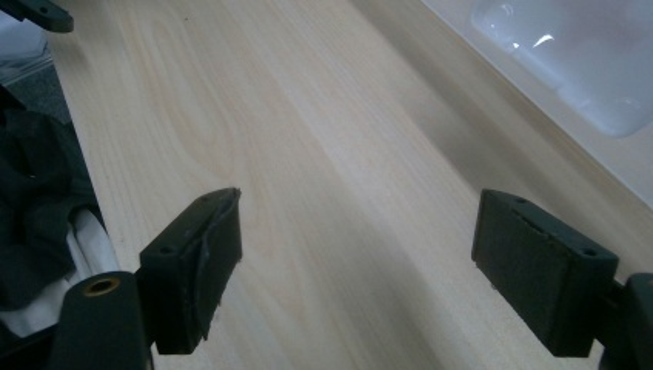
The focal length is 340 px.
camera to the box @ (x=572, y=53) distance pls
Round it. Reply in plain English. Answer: The box @ (x=572, y=53) is at a depth of 11 cm.
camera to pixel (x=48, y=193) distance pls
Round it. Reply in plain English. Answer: Pixel (x=48, y=193) is at a depth of 26 cm.
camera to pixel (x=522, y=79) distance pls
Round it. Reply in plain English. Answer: Pixel (x=522, y=79) is at a depth of 18 cm.
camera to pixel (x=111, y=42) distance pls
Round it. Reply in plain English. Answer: Pixel (x=111, y=42) is at a depth of 21 cm.
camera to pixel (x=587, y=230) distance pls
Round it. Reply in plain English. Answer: Pixel (x=587, y=230) is at a depth of 14 cm.
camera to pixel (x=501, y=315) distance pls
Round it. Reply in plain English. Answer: Pixel (x=501, y=315) is at a depth of 13 cm.
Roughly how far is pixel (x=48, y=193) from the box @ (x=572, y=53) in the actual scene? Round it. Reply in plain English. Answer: From pixel (x=48, y=193) to the box @ (x=572, y=53) it is 33 cm.
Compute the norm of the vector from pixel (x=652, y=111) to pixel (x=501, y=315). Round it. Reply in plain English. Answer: Going straight from pixel (x=652, y=111) to pixel (x=501, y=315) covers 9 cm.
